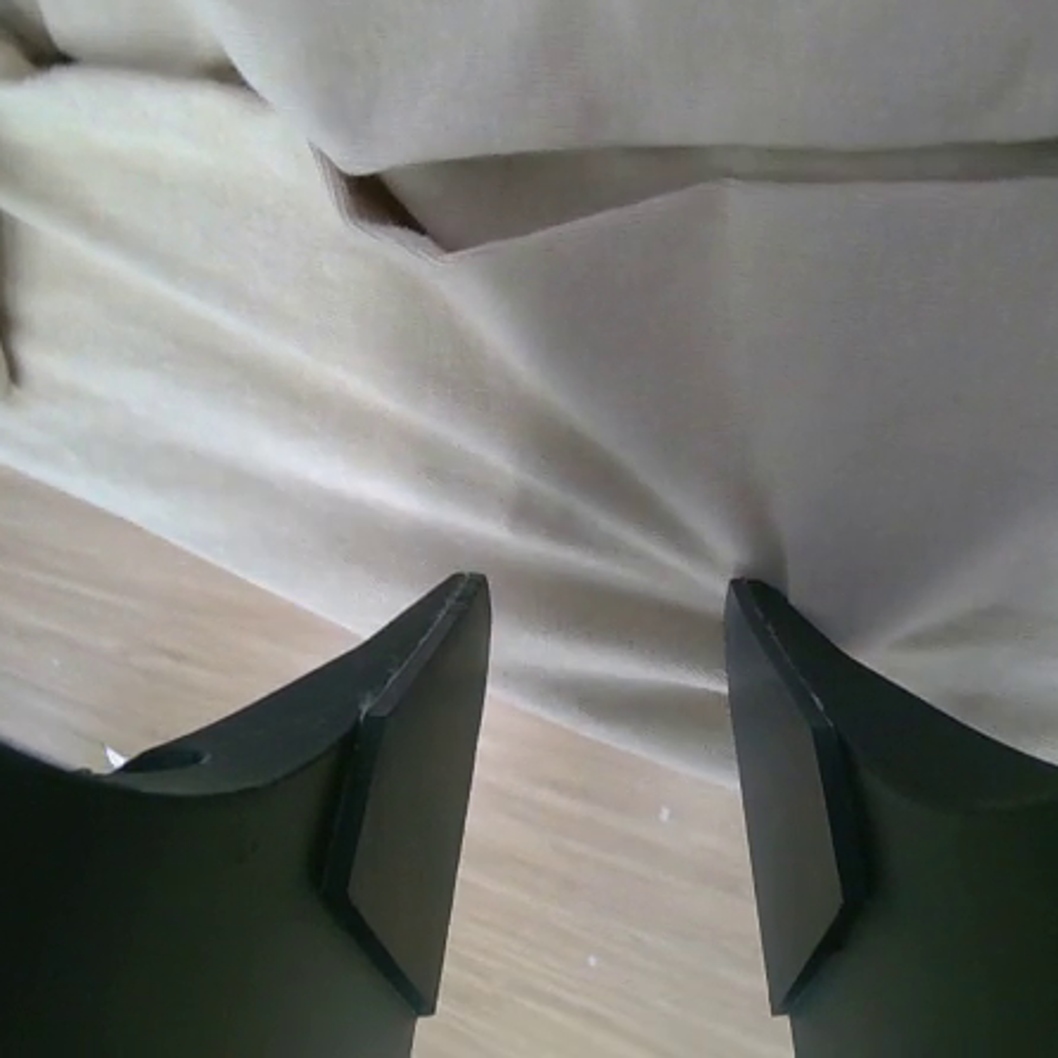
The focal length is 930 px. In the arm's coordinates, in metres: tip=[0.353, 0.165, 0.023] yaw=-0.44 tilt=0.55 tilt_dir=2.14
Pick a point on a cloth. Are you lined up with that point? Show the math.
Cloth: pixel (1025, 404)
Spot straight below the gripper: (641, 552)
Error right in the picture ≈ 0.053 m
Error up in the picture ≈ 0.043 m
Picture right, in the arm's axes = (cos(yaw), sin(yaw)) = (cos(-0.44), sin(-0.44)) = (0.905, -0.426)
Picture up, in the arm's axes = (-sin(yaw), cos(yaw)) = (0.426, 0.905)
Move = error right · picture right + error up · picture up = 0.053 · (0.905, -0.426) + 0.043 · (0.426, 0.905) = (0.066, 0.016) m
Goal = tip + move = (0.353, 0.165) + (0.066, 0.016) = (0.419, 0.181) m
Distance to move = √(0.066² + 0.016²) = 0.068 m
Lined up (within 0.02 m)? 0.068 ≥ 0.02, so no
